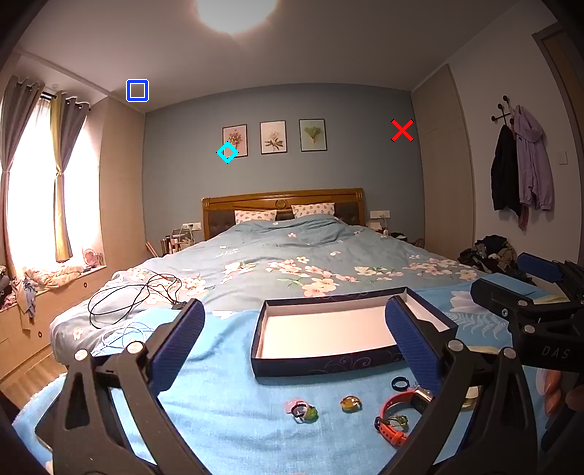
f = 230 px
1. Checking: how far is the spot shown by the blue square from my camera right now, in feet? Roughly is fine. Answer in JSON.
{"answer_ft": 6}
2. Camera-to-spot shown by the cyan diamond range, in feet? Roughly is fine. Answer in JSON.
{"answer_ft": 8}
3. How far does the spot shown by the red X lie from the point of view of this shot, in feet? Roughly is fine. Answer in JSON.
{"answer_ft": 8}
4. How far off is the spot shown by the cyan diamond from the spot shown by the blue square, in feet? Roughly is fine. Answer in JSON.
{"answer_ft": 5}
